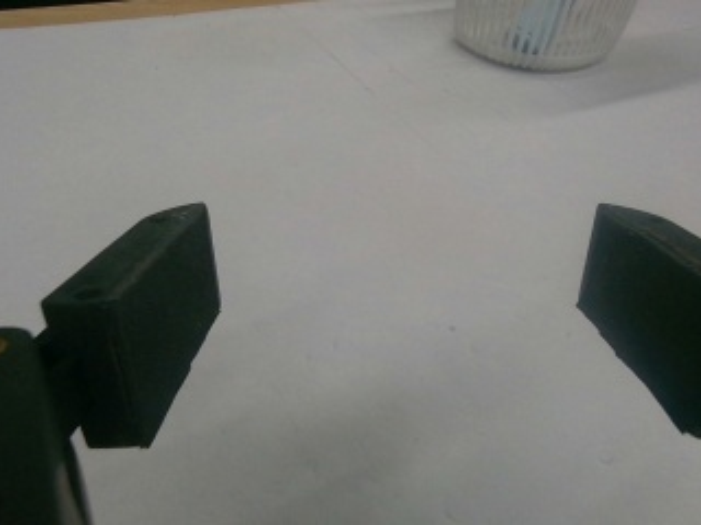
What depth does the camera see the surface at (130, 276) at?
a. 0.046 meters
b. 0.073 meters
b. 0.073 meters
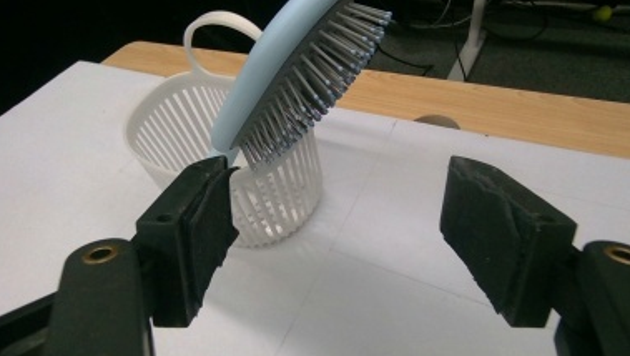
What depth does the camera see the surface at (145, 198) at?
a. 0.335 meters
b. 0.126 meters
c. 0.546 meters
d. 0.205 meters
a. 0.335 meters
